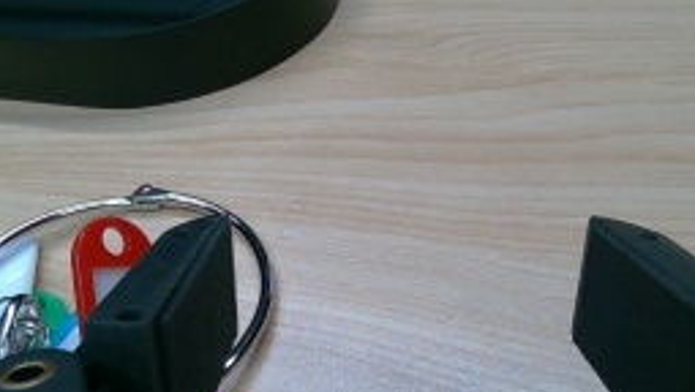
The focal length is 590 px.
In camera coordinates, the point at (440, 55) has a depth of 23.1 cm.
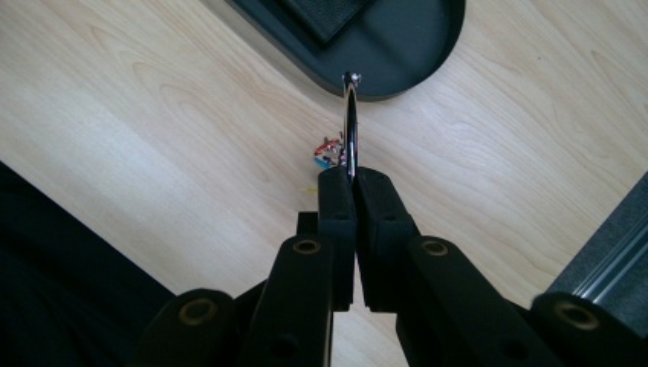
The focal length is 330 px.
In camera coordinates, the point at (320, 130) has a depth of 30.0 cm.
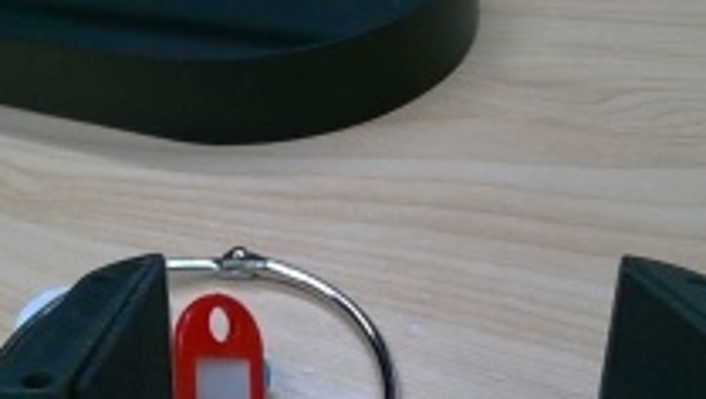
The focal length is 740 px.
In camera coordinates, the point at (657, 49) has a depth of 25.4 cm.
